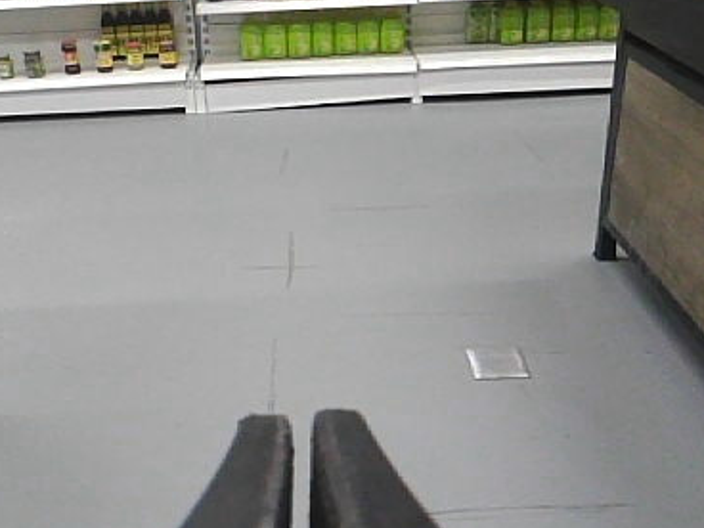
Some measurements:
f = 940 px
Tell me if the spot at pixel x=178, y=25 is farther away than the spot at pixel x=400, y=372. (Y/N)

Y

What is the depth value of the spot at pixel x=249, y=234?

roughly 2.71 m

Which one is closer up, the spot at pixel x=471, y=444 or the spot at pixel x=136, y=253?

the spot at pixel x=471, y=444

what depth is the spot at pixel x=506, y=347 at

roughly 2.08 m

Less than 5 m between the lens and the spot at pixel x=43, y=253? (Y/N)

Y

The spot at pixel x=178, y=25 and the spot at pixel x=43, y=253: distance?

roughly 1.76 m

